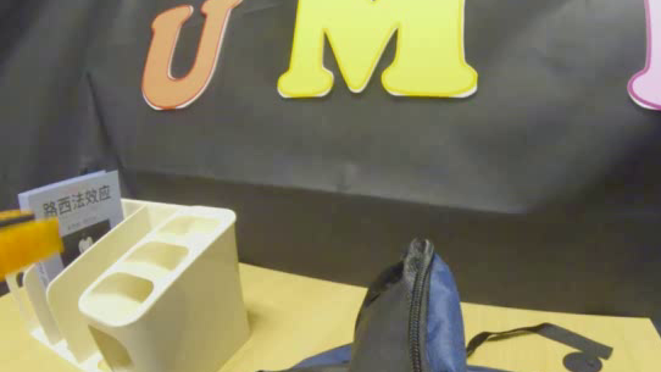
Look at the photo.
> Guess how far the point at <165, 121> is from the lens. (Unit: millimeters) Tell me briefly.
Its depth is about 902 mm.
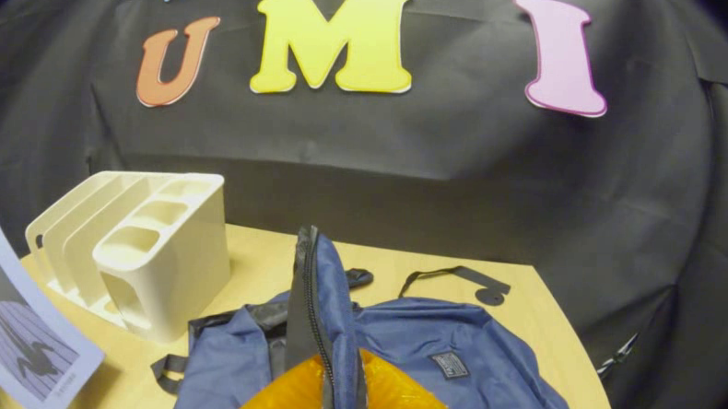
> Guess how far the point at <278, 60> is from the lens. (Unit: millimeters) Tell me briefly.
Its depth is about 589 mm.
